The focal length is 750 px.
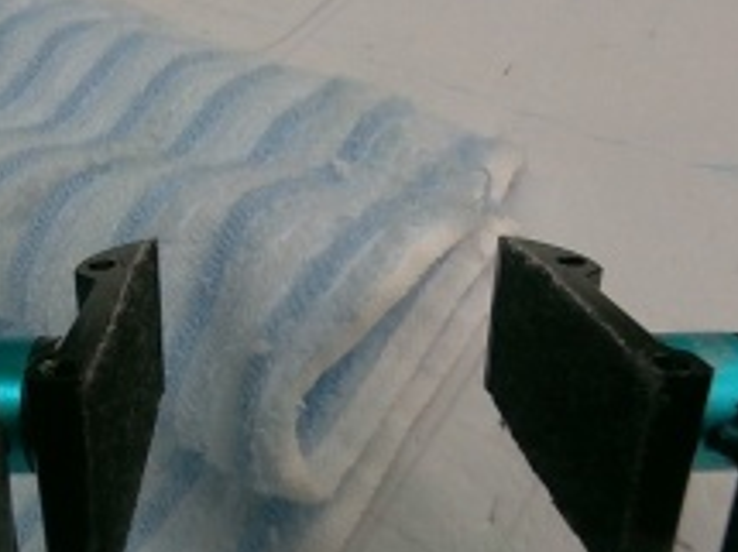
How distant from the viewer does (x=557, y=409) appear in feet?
0.293

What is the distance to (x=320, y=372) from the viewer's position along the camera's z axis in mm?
114

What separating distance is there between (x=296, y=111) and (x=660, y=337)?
4.18 inches

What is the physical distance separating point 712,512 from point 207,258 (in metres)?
0.091

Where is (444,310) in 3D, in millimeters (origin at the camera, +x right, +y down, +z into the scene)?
(13, 6, 143)

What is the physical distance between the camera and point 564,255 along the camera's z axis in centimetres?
9.9

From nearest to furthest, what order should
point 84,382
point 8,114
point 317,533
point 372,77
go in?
point 84,382, point 317,533, point 8,114, point 372,77

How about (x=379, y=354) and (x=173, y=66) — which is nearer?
(x=379, y=354)

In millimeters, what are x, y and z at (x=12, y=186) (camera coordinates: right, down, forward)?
(-76, -19, 150)

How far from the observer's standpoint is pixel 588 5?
0.219 meters

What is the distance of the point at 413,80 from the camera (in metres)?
0.201

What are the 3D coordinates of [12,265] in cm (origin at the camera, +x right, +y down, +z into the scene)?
(-7.2, -0.2, 14.1)

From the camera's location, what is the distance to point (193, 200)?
0.128 meters

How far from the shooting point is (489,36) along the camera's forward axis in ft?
0.693

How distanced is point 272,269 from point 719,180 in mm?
113

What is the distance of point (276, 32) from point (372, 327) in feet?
0.410

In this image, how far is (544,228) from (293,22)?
0.326 feet

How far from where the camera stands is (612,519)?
8.0 cm

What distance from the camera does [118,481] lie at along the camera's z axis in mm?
76

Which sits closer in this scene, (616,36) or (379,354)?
(379,354)

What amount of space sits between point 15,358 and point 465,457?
8.9 cm

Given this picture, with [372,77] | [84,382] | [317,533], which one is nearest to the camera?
[84,382]
